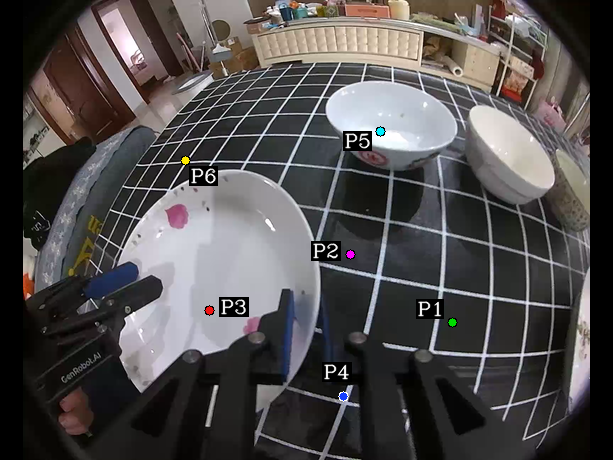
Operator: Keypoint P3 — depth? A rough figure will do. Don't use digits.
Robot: Fifteen centimetres
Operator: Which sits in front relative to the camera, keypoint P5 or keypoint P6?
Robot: Keypoint P5
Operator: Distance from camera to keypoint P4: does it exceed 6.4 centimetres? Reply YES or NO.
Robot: YES
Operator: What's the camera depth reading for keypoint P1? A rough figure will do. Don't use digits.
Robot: Twelve centimetres
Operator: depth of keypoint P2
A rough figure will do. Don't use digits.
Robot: Sixteen centimetres
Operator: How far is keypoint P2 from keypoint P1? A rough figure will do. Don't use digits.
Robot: Nine centimetres
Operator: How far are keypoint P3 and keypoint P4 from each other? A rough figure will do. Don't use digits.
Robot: Eleven centimetres
